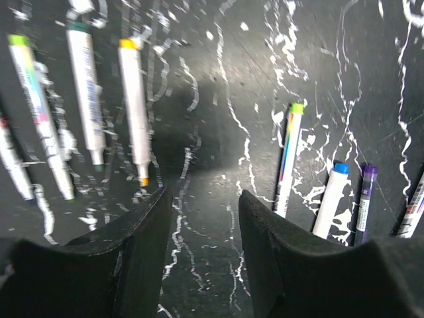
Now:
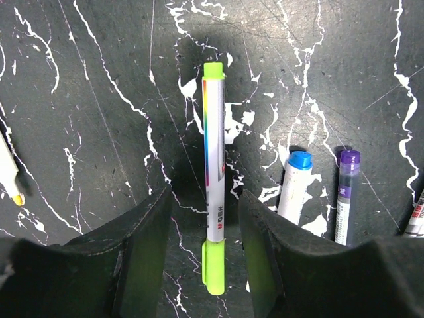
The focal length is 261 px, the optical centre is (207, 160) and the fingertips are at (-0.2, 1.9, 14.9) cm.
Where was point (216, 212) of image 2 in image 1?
[285, 199]
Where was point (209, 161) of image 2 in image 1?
[285, 165]
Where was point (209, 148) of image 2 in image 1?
[287, 156]
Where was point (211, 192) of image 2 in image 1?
[283, 186]
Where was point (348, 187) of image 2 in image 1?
[369, 188]
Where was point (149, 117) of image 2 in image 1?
[249, 133]
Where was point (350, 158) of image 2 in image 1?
[371, 169]
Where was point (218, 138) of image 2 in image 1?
[294, 150]
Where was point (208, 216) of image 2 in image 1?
[277, 202]
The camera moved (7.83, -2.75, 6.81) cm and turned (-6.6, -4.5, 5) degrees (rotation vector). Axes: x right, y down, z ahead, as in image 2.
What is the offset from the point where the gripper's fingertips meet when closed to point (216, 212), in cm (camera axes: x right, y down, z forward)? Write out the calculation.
Match in image 1: (285, 199)
Lens distortion: small
With the camera's turn undone = (285, 199) rotated by (6.6, 4.5, -5) degrees = (309, 161)
Disparity in x = 309 - 216 = 93 px
Pixels from centre = 309 - 207 = 102 px
Depth = (focal length * move right - pixels from centre * move ahead) / disparity = (261 * 7.83 - 102 * 6.81) / 93 = (2043.63 - 694.62) / 93 = 1349.01 / 93 = 14.5 cm
Right of the camera = (x - centre x) * depth / focal length = (216 - 207) * 14.5 / 261 = 0.5 cm
Down from the camera = (y - centre y) * depth / focal length = (212 - 160) * 14.5 / 261 = 2.9 cm
Offset = (right, down, depth) - fingertips = (0.5, 2.9, 14.5) - (-0.2, 1.9, 14.9) = (0.7, 1.0, -0.4) cm
Between the fingers? yes
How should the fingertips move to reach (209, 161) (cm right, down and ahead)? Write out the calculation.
Match in image 1: (285, 165)
Lens distortion: small
With the camera's turn undone = (285, 165) rotated by (6.6, 4.5, -5) degrees = (307, 127)
Disparity in x = 307 - 209 = 98 px
Pixels from centre = 307 - 207 = 100 px
Depth = (focal length * move right - pixels from centre * move ahead) / disparity = (261 * 7.83 - 100 * 6.81) / 98 = (2043.63 - 681) / 98 = 1362.63 / 98 = 13.9 cm
Right of the camera = (x - centre x) * depth / focal length = (209 - 207) * 13.9 / 261 = 0.1 cm
Down from the camera = (y - centre y) * depth / focal length = (161 - 160) * 13.9 / 261 = 0.1 cm
Offset = (right, down, depth) - fingertips = (0.1, 0.1, 13.9) - (-0.2, 1.9, 14.9) = (0.3, -1.8, -1.0) cm
Between the fingers? no
